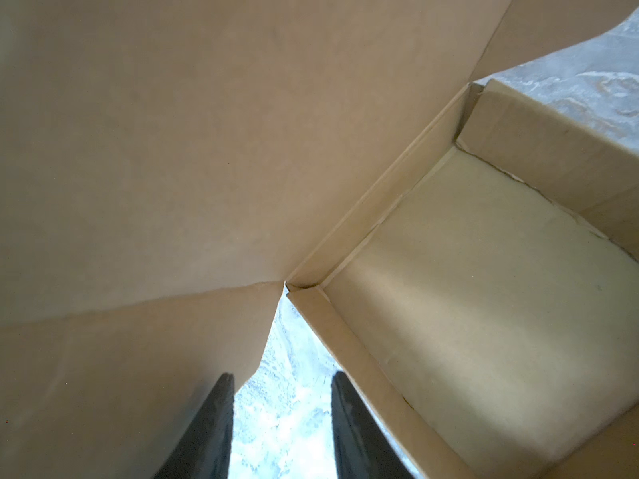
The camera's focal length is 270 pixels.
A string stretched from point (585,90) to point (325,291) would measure 20.0 cm.
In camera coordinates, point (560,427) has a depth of 16.6 cm.
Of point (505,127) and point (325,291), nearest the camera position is point (505,127).
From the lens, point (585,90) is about 18.9 cm away.
